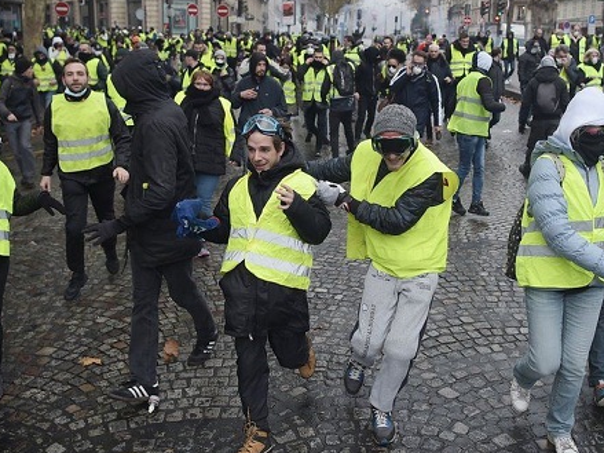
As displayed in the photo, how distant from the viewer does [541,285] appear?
3813mm

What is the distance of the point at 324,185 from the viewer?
387cm

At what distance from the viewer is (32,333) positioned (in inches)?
229

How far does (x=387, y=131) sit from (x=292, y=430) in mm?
1737

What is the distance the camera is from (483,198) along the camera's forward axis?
1006 cm

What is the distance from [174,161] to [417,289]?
1569mm

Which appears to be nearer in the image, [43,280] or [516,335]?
[516,335]

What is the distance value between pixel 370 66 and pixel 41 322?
354 inches

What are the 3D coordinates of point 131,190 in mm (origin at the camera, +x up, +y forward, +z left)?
(209, 4628, 995)

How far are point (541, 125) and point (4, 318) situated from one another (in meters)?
6.91

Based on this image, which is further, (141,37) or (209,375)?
(141,37)

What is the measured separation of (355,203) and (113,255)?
3900mm

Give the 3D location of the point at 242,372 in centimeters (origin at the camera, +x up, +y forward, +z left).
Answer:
(-74, 397, 30)

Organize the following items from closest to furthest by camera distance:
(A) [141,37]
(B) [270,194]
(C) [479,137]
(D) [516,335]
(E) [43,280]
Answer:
(B) [270,194] → (D) [516,335] → (E) [43,280] → (C) [479,137] → (A) [141,37]

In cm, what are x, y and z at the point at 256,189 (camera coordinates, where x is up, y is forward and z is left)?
(19, 391, 23)

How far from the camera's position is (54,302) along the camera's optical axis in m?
6.49

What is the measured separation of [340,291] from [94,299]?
2.04 metres

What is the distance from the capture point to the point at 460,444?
4135 mm

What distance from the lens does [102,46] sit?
28.6 meters

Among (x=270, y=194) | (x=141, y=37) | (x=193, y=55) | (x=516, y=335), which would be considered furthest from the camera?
(x=141, y=37)

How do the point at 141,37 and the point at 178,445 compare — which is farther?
the point at 141,37

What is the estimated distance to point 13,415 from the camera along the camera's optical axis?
4.59m

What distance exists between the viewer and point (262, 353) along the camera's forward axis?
400cm
